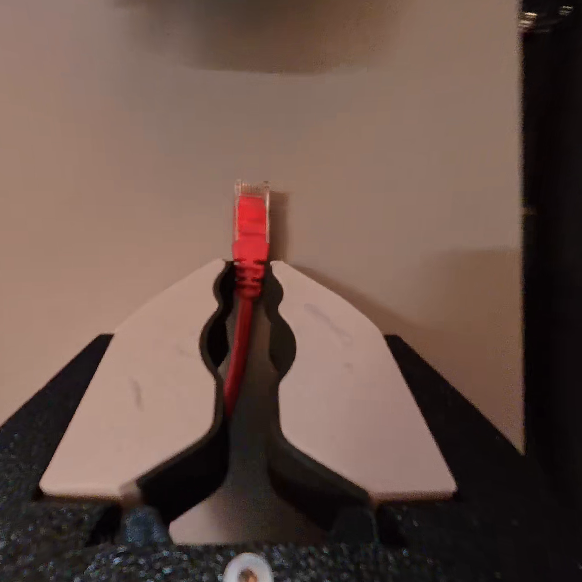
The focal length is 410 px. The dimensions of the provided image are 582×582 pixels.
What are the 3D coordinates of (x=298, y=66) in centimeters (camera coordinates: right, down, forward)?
(0.1, -8.9, 16.4)

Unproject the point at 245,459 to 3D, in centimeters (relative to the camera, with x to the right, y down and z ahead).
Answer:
(-1.7, 5.9, 14.1)

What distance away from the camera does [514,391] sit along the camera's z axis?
5.62 inches

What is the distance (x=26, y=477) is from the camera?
6.0 centimetres

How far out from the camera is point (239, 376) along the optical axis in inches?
5.55

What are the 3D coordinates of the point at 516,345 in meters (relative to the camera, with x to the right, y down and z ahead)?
(0.074, 0.018, 0.145)

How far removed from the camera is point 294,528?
137 mm

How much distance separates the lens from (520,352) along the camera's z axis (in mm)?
144

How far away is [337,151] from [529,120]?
97mm

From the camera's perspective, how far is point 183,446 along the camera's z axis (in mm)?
66

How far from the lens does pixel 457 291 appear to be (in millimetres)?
149

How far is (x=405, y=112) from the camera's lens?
0.524ft

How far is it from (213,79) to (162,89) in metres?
0.02

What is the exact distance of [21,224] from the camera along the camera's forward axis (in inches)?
6.20
